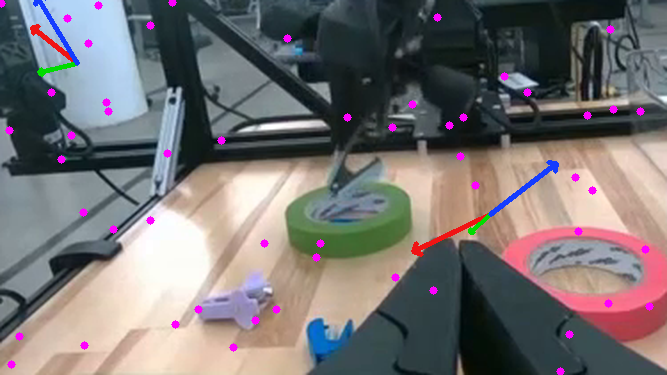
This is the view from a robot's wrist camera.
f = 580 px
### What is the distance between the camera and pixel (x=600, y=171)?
602 mm

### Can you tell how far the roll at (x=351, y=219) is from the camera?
528 mm

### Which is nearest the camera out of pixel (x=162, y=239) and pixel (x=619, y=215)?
Pixel (x=619, y=215)

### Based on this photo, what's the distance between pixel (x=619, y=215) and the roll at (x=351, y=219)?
246 mm

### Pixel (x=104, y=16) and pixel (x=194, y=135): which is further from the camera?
Pixel (x=104, y=16)

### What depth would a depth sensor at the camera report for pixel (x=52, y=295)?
524 mm

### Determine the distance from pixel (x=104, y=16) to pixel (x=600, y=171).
3874 mm

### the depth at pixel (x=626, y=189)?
551 mm

